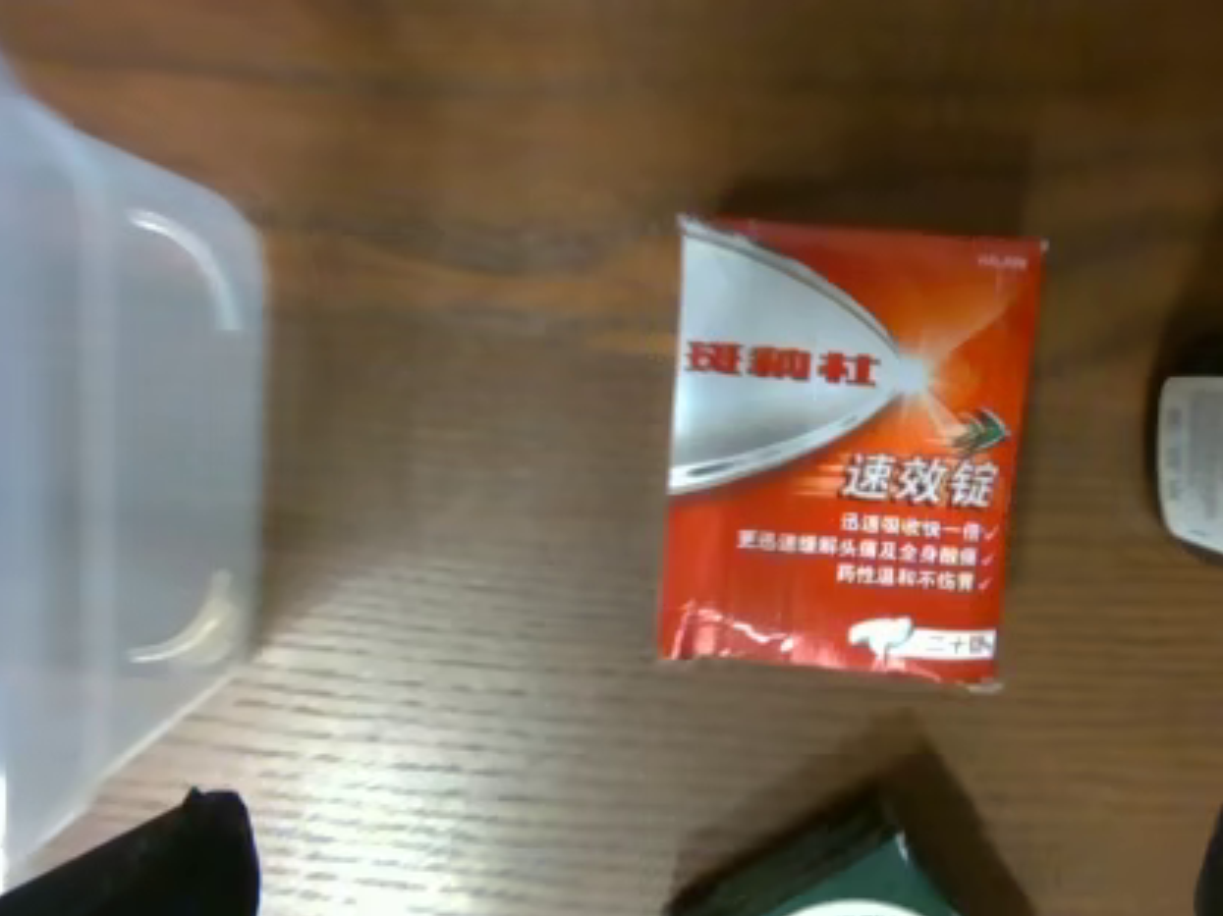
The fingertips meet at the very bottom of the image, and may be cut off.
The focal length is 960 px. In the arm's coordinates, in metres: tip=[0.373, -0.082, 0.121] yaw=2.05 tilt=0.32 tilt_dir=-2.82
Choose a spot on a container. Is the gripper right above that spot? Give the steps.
Container: pixel (30, 290)
Spot straight below the gripper: (701, 642)
Gap right in the image: about -0.146 m
Gap up in the image: about 0.072 m
Image right, in the arm's axes = (cos(yaw), sin(yaw)) = (cos(2.05), sin(2.05)) = (-0.461, 0.887)
Image up, in the arm's axes = (-sin(yaw), cos(yaw)) = (-0.887, -0.461)
Move = gap right * image right + gap up * image up = -0.146 * (-0.461, 0.887) + 0.072 * (-0.887, -0.461) = (0.003, -0.163) m
New position = tip + move = (0.373, -0.082) + (0.003, -0.163) = (0.376, -0.245) m
Length of the move = sqrt(0.003^2 + (-0.163)^2) = 0.163 m
Lined up (within 0.02 m)? 0.163 >= 0.02, so no
